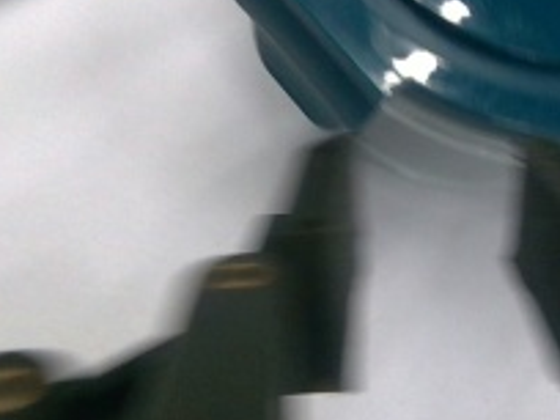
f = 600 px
Can you tell if point (x=15, y=124) is closer to the camera than the container at (x=509, y=1)? Write 1 for yes and 0 for no. 0
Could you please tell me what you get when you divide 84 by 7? Dividing 84 by 7 gives 12.
Please tell me the depth of point (x=102, y=339) as seen from the camera. [centimetres] A rough figure will do. Answer in a sentence. Point (x=102, y=339) lies at roughly 17 cm from the camera.
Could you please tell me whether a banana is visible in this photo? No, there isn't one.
ok so point (x=481, y=133) and point (x=240, y=15), which one is further away from the camera in this shot
Answer in a sentence. As for point (x=481, y=133) and point (x=240, y=15), the farther away is point (x=240, y=15).
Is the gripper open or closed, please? It is open.
Ranking point (x=468, y=402) and point (x=127, y=17) by distance from the camera, which comes out farther? Answer in a sentence. In terms of distance to the camera, between point (x=468, y=402) and point (x=127, y=17) the larger belongs to point (x=127, y=17).
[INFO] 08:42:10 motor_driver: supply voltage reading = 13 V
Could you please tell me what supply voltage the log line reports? The log line reports a supply voltage of 13 V.
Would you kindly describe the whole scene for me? A glossy teal-blue object with a clear or pale rim sits at the top right, partly out of frame, on a plain whitish surface. Dark, blurry gripper fingers reach up from the bottom of the view, with brass-coloured fasteners on the left one.
